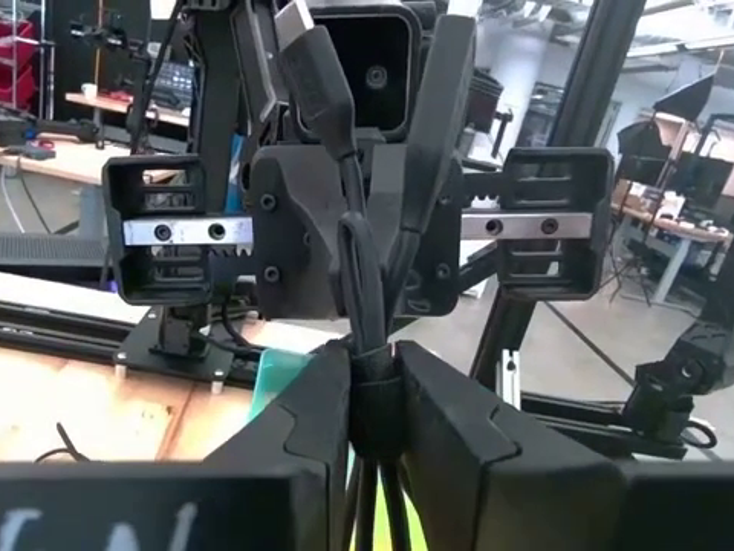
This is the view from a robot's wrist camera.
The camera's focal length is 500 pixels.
Seen from the camera, which is farther off, the spot at (649, 334) or the plug at (300, 37)?
The spot at (649, 334).
What distance is the spot at (505, 302) from the camera at (mm)?
About 576 mm.
How far does the spot at (178, 377) lie from the point of view of this shot (mm)?
About 541 mm.
Compute the depth of the spot at (308, 274) in camera coordinates. Give it in mm.
About 160 mm.
